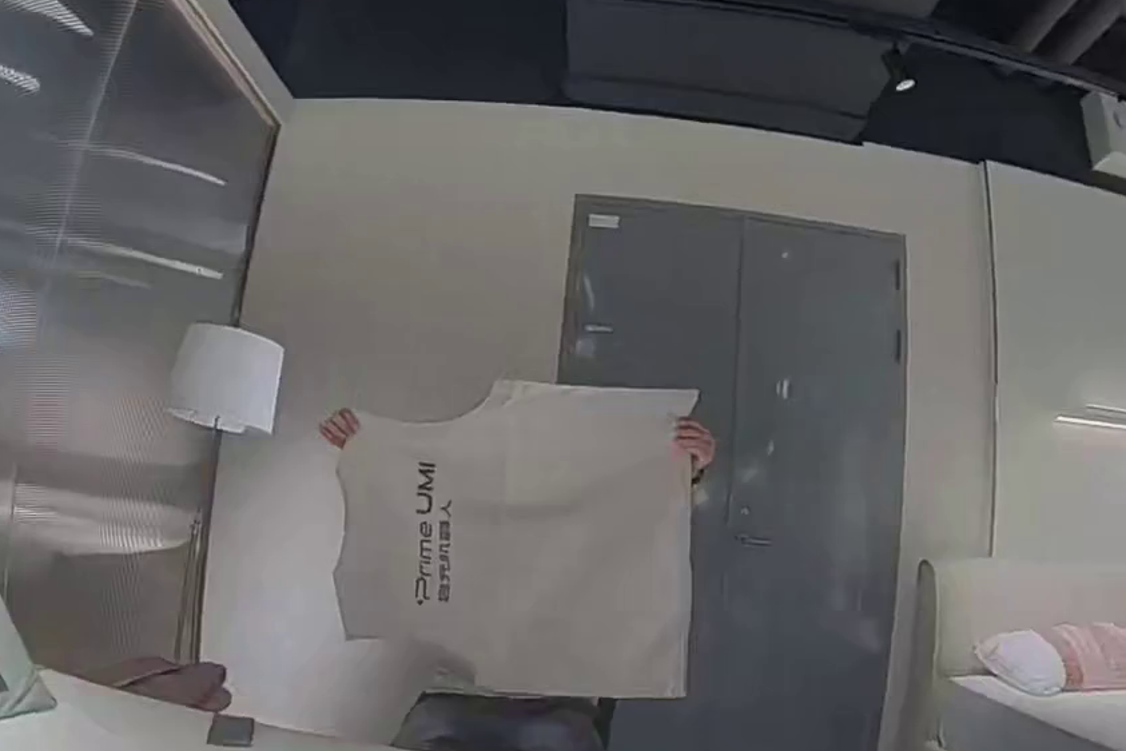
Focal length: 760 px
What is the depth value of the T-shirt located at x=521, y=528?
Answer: about 138.7 cm
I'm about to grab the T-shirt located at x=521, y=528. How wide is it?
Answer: about 64.7 cm
